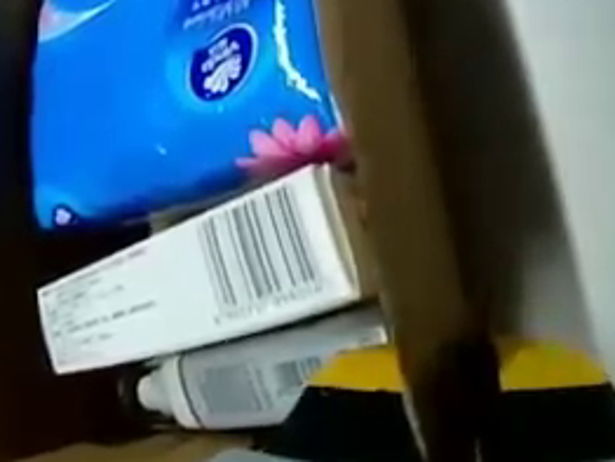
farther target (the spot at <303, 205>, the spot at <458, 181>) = the spot at <458, 181>
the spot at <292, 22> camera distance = 117 millimeters
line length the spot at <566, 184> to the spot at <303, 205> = 88 millimeters
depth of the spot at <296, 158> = 124 millimeters
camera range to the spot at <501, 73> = 148 millimeters
